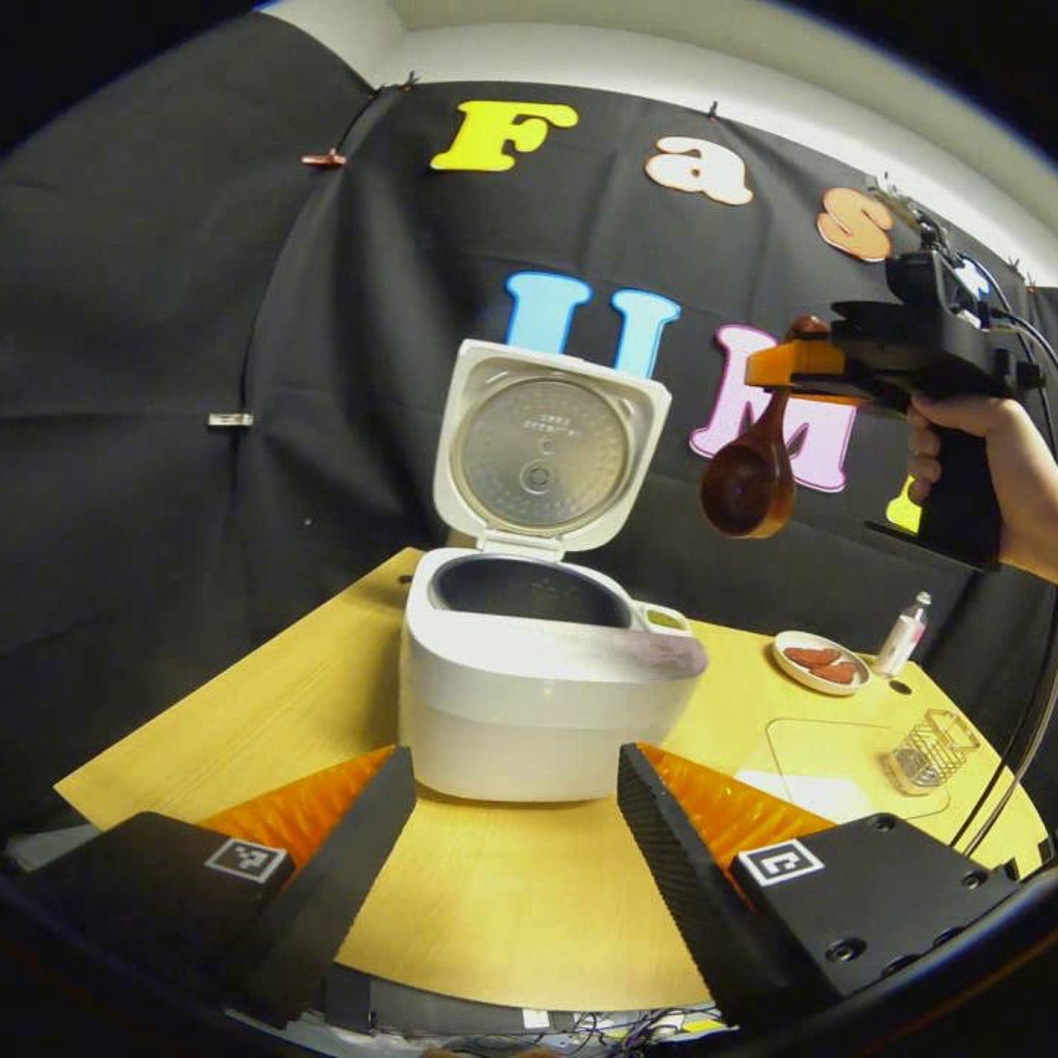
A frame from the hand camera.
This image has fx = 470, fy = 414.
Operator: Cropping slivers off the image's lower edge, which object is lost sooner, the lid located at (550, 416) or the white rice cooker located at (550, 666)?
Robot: The white rice cooker
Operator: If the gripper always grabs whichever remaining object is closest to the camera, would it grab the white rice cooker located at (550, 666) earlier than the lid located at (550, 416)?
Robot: Yes
